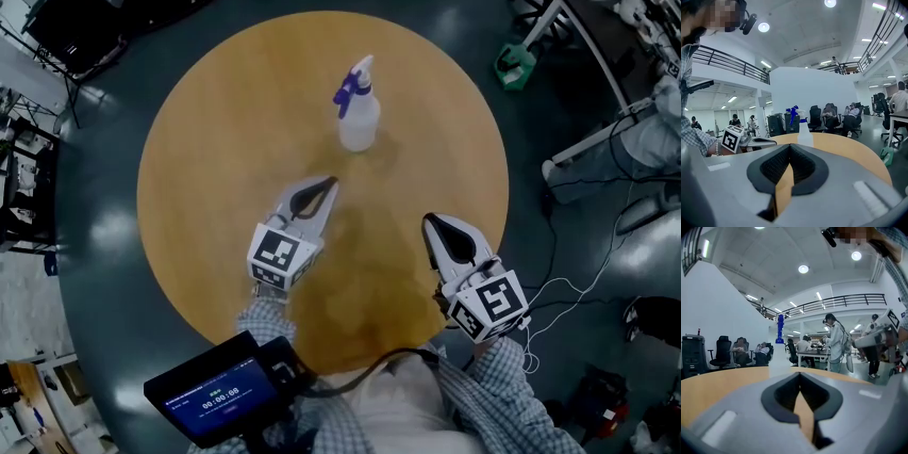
range to the bottle at (804, 131): 0.27 m.
range to the spot at (824, 163): 0.05 m.
depth of the spot at (846, 75): 2.01 m.
distant one of the spot at (784, 95), the spot at (732, 80): The spot at (784, 95).
camera range to the spot at (770, 81): 2.98 m.
viewer distance to the spot at (756, 107): 2.43 m.
measured depth of the spot at (830, 60): 4.24 m.
